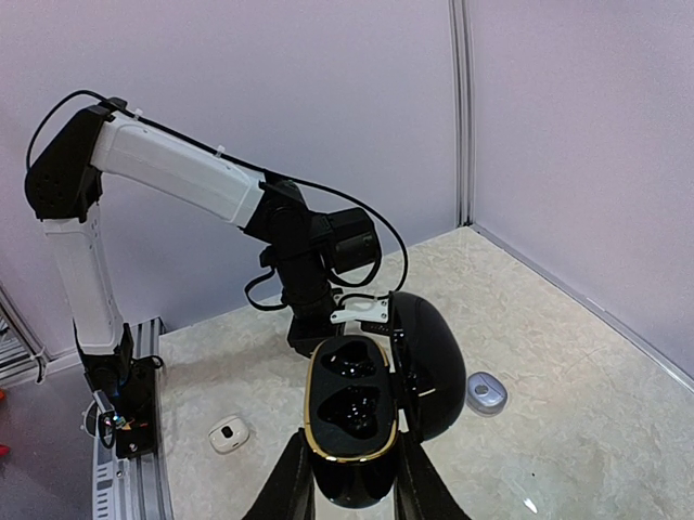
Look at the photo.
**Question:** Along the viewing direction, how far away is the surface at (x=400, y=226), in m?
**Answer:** roughly 0.821 meters

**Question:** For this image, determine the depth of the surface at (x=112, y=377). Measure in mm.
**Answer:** roughly 412 millimeters

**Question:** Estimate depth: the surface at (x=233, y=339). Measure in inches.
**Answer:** roughly 24.1 inches

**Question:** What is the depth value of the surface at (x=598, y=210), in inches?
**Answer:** roughly 20.2 inches

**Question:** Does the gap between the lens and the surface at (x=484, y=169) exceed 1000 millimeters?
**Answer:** no

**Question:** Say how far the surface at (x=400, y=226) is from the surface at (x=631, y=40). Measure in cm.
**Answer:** roughly 59.7 centimeters

